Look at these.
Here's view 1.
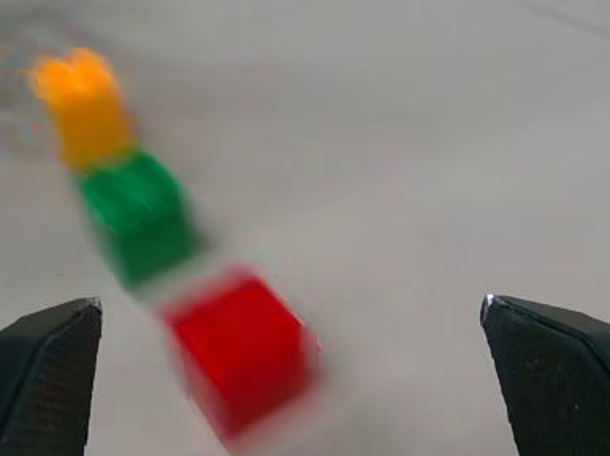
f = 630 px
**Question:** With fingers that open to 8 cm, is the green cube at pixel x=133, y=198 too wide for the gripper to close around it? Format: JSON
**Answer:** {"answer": false}

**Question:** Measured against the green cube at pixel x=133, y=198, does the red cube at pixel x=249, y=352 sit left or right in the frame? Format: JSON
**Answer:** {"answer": "right"}

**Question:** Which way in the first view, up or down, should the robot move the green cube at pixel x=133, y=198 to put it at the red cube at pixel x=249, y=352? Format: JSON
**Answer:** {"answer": "down"}

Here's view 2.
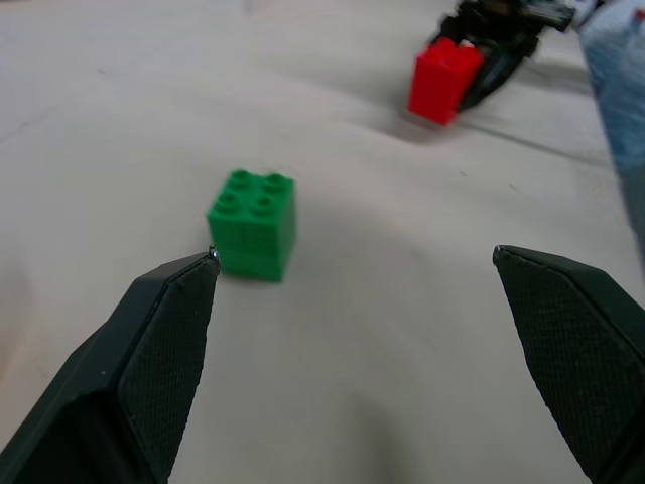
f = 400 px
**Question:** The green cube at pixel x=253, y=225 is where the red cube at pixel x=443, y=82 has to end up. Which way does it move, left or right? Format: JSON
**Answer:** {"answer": "left"}

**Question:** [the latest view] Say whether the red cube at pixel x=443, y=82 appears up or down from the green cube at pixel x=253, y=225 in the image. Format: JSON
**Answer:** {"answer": "up"}

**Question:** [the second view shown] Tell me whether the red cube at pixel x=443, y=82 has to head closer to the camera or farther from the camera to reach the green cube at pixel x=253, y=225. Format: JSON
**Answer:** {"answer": "closer"}

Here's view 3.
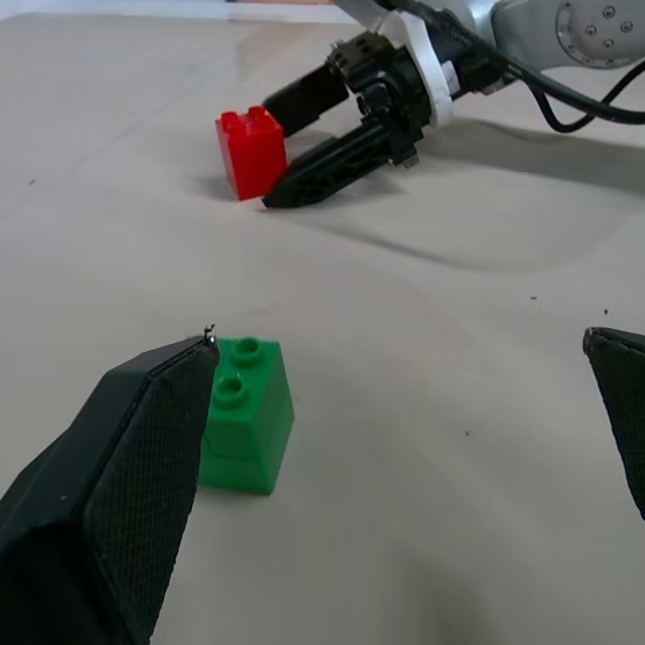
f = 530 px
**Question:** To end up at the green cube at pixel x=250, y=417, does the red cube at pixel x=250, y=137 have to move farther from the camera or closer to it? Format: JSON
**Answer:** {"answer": "closer"}

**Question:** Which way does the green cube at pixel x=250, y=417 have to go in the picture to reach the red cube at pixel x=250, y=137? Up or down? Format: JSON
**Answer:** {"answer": "up"}

